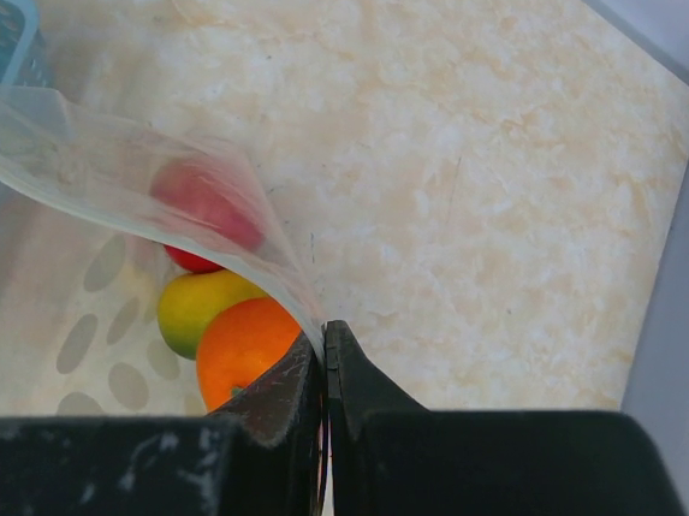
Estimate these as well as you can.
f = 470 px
**Question:** how far away is the point at 9,378 from the camera in this shot
In centimetres, please.
**Answer:** 30.7

**Question:** please estimate depth for the point at 373,42
In centimetres, please.
**Answer:** 41.2

**Question:** What's the z-distance of the point at 304,112 from the camera? In centimetres, please.
**Answer:** 38.8

**Question:** Which would the camera see as farther away: the point at 119,45 or the point at 653,24?
**Answer:** point at 653,24

